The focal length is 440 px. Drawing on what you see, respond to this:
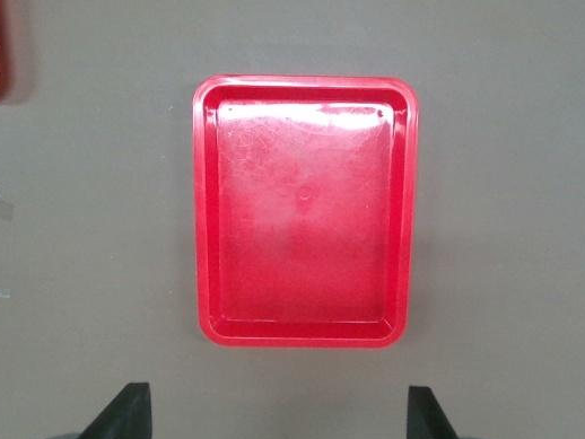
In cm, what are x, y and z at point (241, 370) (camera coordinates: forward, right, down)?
(59.1, -7.0, 20.6)

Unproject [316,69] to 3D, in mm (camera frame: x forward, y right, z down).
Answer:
(532, 30, -181)

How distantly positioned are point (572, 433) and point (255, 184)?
56.1 cm

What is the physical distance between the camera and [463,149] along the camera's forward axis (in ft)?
1.764

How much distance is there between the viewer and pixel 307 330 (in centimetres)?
56.2

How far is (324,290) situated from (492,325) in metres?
0.232

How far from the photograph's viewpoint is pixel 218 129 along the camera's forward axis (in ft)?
1.789

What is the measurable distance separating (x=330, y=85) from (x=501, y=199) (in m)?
0.259

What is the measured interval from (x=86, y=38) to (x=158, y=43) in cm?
8.7

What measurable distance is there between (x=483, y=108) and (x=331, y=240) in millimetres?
249

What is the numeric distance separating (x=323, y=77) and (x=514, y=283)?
14.25 inches

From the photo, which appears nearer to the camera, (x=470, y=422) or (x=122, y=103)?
(x=122, y=103)

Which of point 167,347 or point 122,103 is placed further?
point 167,347

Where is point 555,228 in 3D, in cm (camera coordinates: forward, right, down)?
(54.6, 33.9, 1.1)

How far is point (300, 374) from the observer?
1.928ft

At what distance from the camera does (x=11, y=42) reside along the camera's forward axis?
54.3 cm

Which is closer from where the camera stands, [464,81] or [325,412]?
[464,81]

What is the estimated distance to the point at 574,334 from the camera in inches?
22.20

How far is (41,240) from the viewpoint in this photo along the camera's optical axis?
1.894 feet

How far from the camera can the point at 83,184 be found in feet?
1.853

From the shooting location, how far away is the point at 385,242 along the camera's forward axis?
21.83 inches
